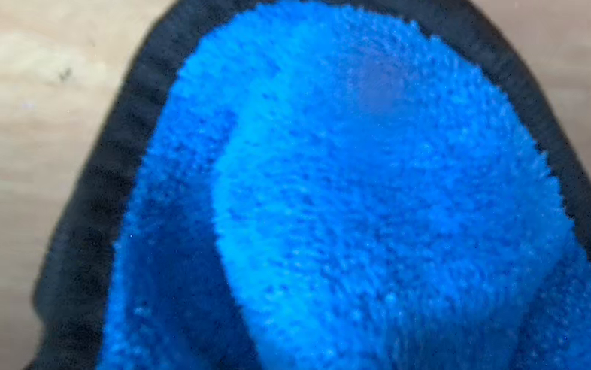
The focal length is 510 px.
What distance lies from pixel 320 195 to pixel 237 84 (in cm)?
3.1

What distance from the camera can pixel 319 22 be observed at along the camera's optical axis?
0.100 meters

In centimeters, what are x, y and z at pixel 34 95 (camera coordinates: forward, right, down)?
(15.5, -7.1, -2.3)

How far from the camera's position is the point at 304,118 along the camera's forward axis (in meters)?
0.088

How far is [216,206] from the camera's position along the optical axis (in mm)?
86

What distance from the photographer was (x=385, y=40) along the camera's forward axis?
9.5 cm

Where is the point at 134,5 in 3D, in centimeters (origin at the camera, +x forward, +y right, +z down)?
(15.5, -4.4, -4.7)

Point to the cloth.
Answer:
(353, 263)

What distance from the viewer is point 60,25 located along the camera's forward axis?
0.158 metres

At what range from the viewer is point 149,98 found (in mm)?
101

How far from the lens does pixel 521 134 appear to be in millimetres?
88

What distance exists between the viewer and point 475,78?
0.299ft
